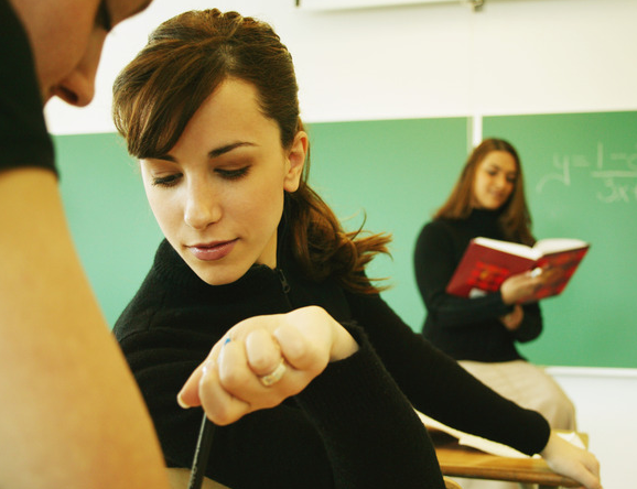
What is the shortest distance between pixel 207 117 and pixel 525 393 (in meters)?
1.99

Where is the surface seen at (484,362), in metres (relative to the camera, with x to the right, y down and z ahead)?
(0.65, 0.47, 2.89)

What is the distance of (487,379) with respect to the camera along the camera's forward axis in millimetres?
2671

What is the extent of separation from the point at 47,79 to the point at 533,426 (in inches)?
42.1

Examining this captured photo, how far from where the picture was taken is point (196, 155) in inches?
39.8

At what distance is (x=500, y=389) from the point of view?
260 centimetres

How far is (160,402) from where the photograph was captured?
91 centimetres

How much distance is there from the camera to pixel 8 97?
1.05 ft

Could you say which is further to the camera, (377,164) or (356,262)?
(377,164)

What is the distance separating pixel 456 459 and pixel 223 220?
0.68m

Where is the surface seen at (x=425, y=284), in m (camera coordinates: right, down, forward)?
(0.43, 0.16, 2.96)

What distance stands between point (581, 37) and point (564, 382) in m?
1.66

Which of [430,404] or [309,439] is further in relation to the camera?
[430,404]

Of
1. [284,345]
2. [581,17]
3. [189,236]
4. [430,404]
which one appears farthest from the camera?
[581,17]

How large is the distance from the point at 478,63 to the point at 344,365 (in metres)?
3.16

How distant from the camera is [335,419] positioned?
81cm

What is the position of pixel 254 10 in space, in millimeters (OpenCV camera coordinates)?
(-348, -1260, 3923)

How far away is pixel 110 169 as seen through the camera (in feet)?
12.9

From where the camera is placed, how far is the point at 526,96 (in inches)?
143

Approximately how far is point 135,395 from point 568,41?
365cm

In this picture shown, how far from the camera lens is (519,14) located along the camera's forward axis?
363 centimetres

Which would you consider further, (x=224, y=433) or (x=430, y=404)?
(x=430, y=404)

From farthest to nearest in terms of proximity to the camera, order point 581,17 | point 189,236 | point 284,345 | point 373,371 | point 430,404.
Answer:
point 581,17
point 430,404
point 189,236
point 373,371
point 284,345
